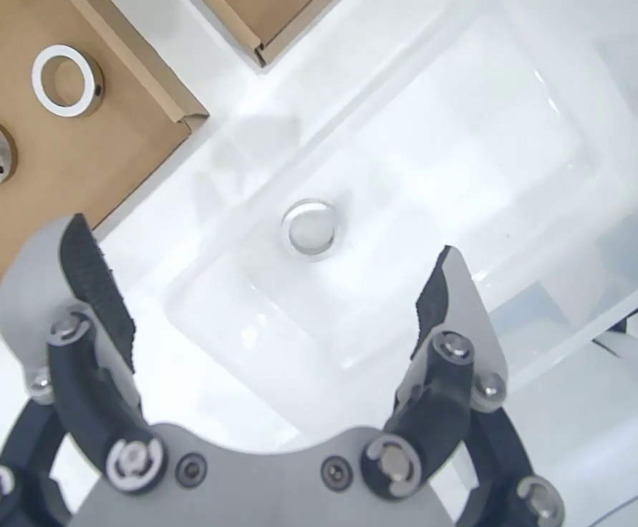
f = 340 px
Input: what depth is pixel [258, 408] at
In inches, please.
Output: ~14.0 in
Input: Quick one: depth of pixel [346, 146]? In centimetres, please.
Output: ~26.1 cm
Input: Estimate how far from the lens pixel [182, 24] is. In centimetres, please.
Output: ~21.5 cm
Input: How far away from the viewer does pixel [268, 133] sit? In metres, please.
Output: ~0.251 m
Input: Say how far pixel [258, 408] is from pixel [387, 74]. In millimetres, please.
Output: ~325 mm
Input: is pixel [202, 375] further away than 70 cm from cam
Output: Nope
